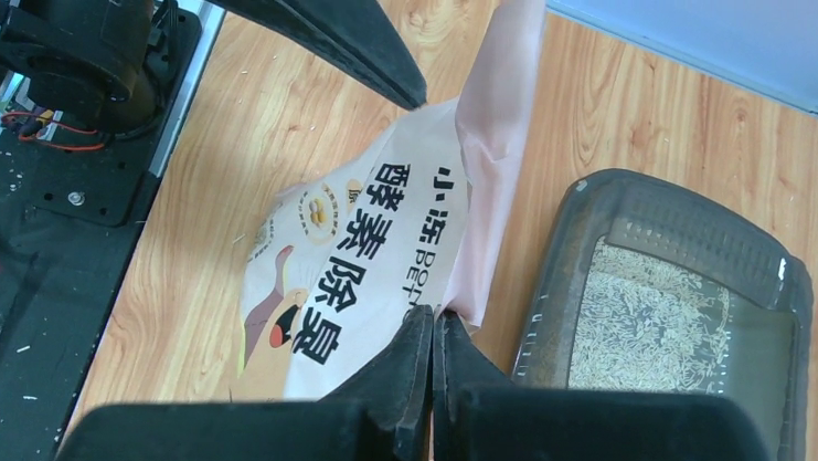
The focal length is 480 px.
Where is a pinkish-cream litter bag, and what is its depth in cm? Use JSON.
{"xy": [379, 238], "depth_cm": 21.2}
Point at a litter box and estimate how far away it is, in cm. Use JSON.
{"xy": [671, 312], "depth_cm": 47.6}
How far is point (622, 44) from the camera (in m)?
0.521
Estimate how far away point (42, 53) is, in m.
0.266
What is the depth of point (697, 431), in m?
0.033
